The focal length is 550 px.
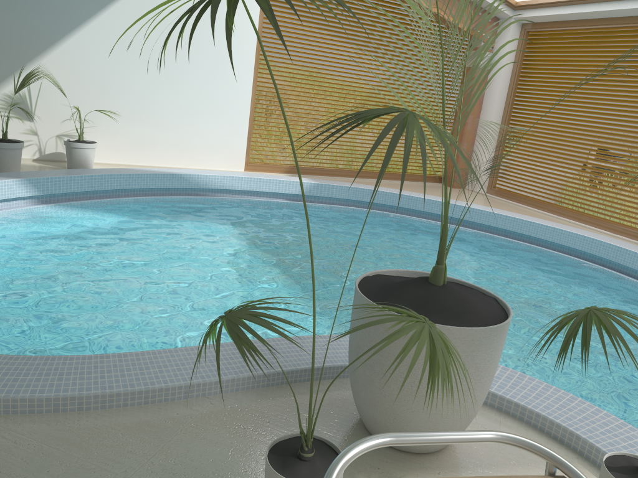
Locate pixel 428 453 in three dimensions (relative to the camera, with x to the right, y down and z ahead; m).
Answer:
(0.47, 0.91, 2.35)

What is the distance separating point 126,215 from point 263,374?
4363 mm

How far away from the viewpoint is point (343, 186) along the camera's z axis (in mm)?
8500

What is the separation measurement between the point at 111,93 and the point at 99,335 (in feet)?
17.1

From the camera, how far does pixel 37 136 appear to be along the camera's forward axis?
750 centimetres

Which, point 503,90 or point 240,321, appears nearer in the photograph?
point 240,321

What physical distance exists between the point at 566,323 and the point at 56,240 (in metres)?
4.71

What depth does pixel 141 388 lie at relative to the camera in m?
2.39

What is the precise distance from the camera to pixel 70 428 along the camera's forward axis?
2193 millimetres

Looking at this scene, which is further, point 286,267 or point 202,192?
point 202,192

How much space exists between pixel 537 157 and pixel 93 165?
23.6ft

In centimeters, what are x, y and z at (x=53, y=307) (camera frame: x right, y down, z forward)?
(-184, 47, 382)

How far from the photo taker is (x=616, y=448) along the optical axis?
243 centimetres

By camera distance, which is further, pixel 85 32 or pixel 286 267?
pixel 85 32

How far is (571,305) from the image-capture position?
5.35m

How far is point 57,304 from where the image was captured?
387cm

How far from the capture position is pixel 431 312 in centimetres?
215

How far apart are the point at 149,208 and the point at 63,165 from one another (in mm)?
1598

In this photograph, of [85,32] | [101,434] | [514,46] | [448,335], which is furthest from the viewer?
[514,46]

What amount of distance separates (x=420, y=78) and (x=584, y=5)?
307 inches

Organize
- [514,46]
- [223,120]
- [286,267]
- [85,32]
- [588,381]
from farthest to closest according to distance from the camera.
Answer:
[514,46]
[223,120]
[85,32]
[286,267]
[588,381]

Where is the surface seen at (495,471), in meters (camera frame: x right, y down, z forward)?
(0.73, 0.96, 2.28)

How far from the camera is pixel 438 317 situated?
2.13 metres
